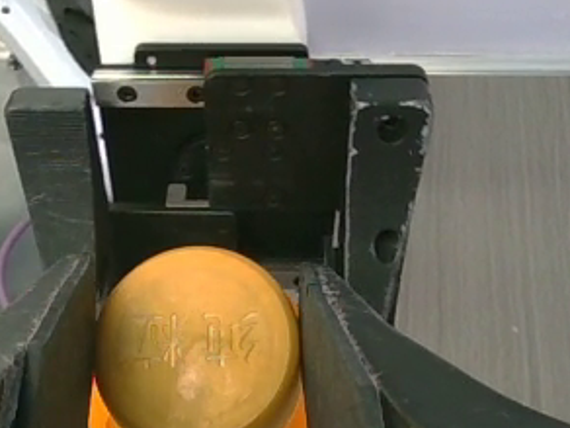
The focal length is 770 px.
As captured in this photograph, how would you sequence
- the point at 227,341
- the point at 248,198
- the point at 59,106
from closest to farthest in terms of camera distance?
the point at 227,341
the point at 59,106
the point at 248,198

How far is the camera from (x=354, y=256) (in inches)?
8.35

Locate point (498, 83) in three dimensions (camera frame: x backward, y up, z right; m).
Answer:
(-0.749, 0.126, 0.203)

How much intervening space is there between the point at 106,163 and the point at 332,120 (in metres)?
0.08

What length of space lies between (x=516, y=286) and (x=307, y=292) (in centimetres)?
53.3

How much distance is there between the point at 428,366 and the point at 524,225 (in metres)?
0.59

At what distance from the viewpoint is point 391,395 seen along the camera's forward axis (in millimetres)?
84

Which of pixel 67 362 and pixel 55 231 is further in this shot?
pixel 55 231

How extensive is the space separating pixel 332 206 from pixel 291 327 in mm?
101

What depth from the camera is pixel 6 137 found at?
30.29 inches

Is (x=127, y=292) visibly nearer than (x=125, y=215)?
Yes

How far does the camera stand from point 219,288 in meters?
0.14

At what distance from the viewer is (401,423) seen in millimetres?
73

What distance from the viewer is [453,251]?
652mm

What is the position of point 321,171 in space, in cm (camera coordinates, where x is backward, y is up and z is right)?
(-22.5, 1.3, 1.0)

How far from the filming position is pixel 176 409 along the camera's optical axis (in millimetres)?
129

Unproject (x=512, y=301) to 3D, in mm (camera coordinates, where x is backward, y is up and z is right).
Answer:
(-621, -69, 177)

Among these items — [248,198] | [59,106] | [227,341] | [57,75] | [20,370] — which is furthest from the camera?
[57,75]

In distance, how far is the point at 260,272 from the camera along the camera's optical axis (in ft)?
0.46

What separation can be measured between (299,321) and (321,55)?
762 mm

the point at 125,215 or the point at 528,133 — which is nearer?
the point at 125,215

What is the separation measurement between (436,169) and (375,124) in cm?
51.5

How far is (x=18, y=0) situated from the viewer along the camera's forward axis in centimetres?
49.5
